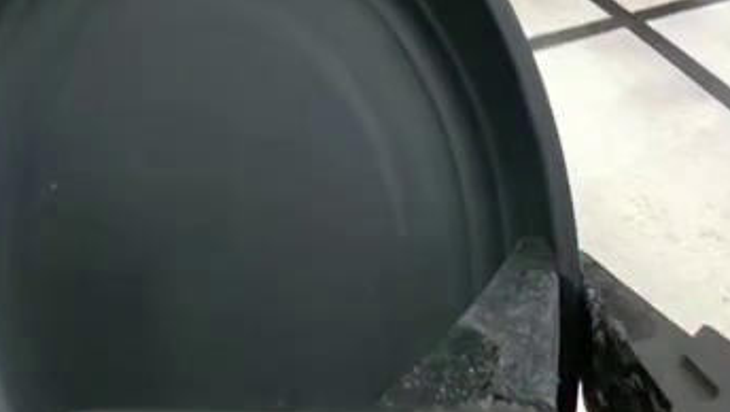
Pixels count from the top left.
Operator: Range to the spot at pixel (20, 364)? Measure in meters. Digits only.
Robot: 0.170
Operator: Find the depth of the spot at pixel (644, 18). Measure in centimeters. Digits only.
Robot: 199.4
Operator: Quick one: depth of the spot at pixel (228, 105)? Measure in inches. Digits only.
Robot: 5.6
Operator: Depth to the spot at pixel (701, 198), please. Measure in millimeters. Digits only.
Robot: 1445
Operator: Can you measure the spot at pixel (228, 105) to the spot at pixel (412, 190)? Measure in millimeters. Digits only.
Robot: 42
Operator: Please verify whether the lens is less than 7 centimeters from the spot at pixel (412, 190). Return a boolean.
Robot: false
